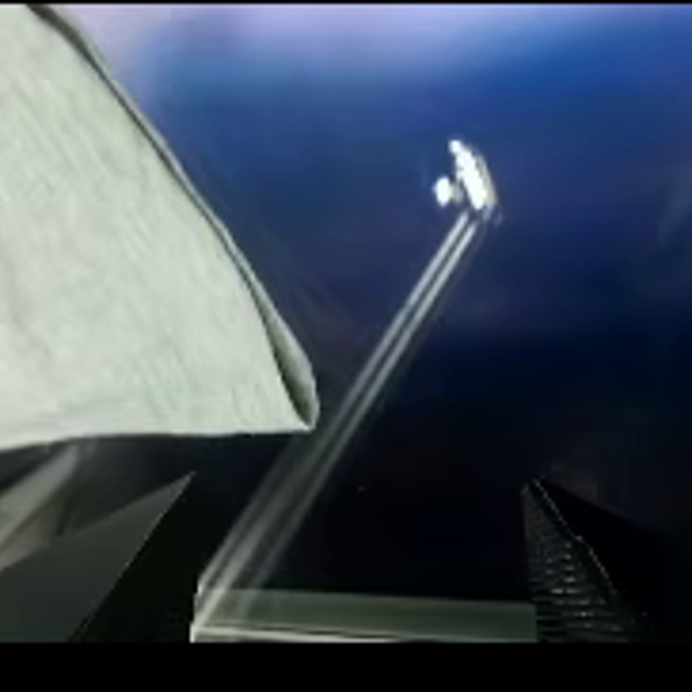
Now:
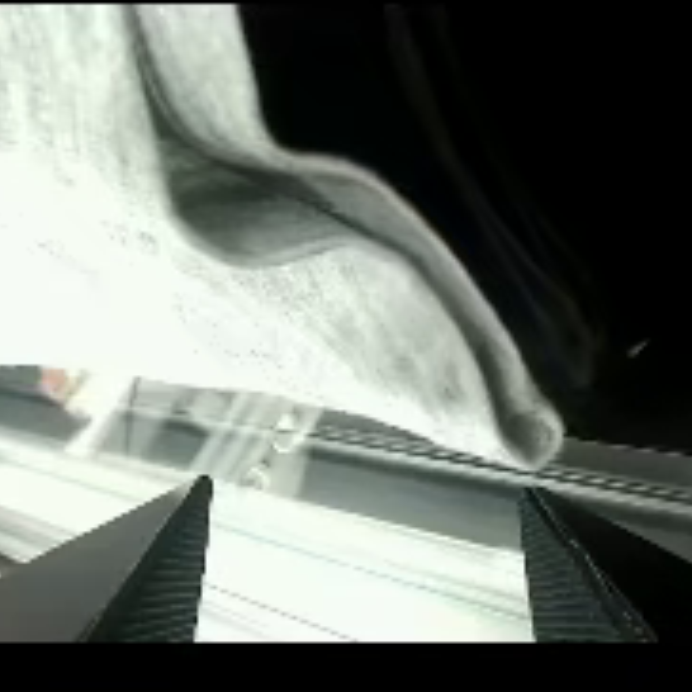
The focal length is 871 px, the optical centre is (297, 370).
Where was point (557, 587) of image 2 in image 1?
on the gripper
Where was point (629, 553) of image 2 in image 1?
on the gripper
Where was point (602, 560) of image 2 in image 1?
on the gripper
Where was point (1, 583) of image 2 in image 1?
on the gripper
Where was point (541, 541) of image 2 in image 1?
on the gripper
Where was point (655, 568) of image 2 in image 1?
on the gripper
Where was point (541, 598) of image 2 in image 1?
on the gripper
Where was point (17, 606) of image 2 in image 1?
on the gripper
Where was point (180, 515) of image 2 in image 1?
on the gripper
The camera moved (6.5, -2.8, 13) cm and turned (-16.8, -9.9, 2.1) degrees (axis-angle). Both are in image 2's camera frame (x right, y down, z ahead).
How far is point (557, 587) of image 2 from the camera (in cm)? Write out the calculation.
In image 1: it moves with the camera, so can't triangulate
Estimated depth ≈ 14.5 cm
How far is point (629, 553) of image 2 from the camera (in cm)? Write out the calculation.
In image 1: it moves with the camera, so can't triangulate
Estimated depth ≈ 12.7 cm
